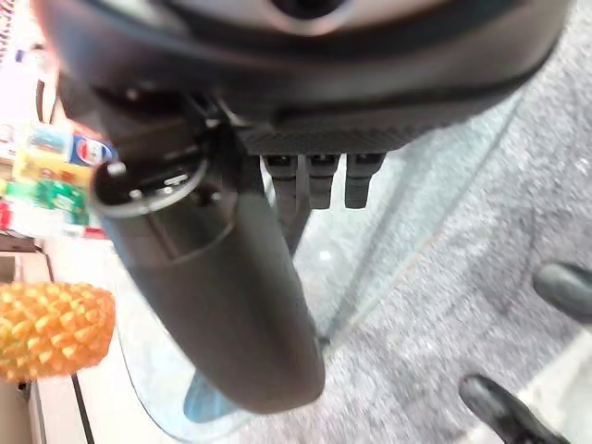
How far from the spot at pixel (x=328, y=181) is the spot at pixel (x=275, y=355)? I need it in centimeters. approximately 10 cm
How far from the spot at pixel (x=290, y=141) is the spot at pixel (x=252, y=295)? I need it in centimeters. approximately 4 cm
How far from the spot at pixel (x=316, y=383) is the spot at pixel (x=92, y=179)? I need it in centimeters. approximately 9 cm
